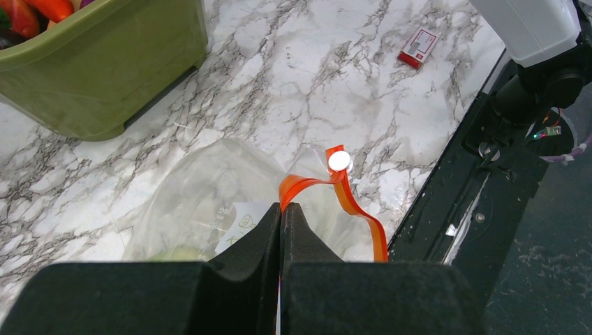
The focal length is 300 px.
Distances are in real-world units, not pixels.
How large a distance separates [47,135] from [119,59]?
6.60 inches

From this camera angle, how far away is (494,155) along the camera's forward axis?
40.7cm

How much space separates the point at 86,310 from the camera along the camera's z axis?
3.0cm

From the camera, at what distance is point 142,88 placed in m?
0.360

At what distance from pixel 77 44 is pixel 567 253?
0.577 m

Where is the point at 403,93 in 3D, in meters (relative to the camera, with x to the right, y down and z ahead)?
(0.156, -0.116, 0.447)

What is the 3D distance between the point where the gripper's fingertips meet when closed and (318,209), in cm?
22.5

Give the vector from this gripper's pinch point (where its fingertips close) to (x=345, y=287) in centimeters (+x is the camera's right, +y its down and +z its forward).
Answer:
(1.2, -0.6, -11.7)

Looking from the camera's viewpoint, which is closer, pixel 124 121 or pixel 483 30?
pixel 124 121

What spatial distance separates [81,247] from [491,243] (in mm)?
480

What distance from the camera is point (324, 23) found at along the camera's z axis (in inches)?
19.15

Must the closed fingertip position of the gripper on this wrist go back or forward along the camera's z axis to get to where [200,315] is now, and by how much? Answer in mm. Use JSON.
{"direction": "back", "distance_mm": 117}

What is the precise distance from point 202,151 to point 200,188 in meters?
0.050

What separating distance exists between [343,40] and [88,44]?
0.347 m

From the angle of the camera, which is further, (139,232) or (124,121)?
(124,121)

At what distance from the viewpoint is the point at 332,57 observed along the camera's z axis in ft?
1.513

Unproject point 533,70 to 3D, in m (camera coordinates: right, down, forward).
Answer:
(0.268, -0.116, 0.343)

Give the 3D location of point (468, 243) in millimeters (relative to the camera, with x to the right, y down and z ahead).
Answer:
(208, 89, 367)

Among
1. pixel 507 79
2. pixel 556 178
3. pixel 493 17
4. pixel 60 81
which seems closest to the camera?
pixel 60 81

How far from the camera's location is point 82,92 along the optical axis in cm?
29.1

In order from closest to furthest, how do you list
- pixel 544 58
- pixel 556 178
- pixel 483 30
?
pixel 544 58
pixel 556 178
pixel 483 30

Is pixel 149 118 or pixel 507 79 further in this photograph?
pixel 507 79

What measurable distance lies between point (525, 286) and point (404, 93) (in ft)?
0.952

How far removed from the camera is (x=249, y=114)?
1.351 ft

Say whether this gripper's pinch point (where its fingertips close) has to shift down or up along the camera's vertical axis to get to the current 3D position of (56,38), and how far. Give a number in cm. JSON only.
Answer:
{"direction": "up", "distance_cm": 12.2}

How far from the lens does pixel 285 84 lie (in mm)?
435

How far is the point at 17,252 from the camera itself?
324 millimetres
